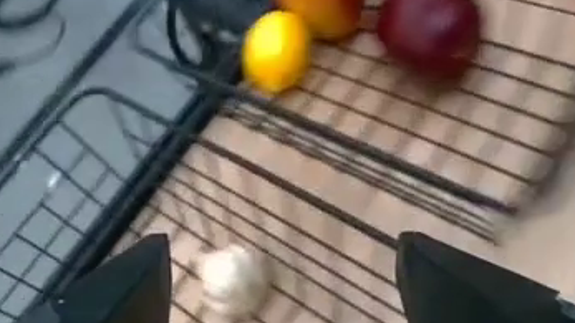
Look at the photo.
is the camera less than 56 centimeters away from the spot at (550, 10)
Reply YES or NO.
YES.

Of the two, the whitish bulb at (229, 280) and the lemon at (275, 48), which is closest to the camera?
The whitish bulb.

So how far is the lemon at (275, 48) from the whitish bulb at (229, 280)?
Around 18.6 centimeters.

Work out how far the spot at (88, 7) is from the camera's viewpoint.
Around 191.5 centimeters.

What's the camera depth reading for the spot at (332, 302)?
Around 36.7 centimeters.

